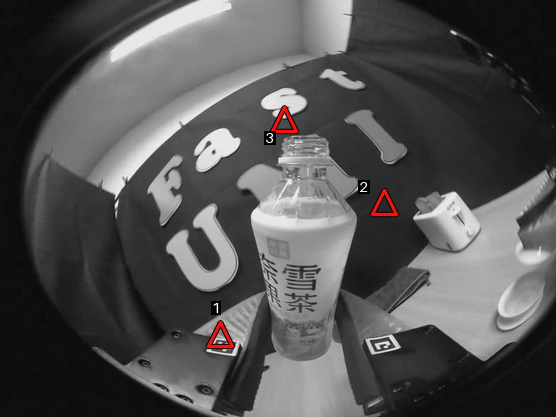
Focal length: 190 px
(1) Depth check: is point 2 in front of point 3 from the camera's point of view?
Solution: yes
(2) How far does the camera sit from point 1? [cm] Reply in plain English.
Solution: I'd estimate 7.5 centimetres.
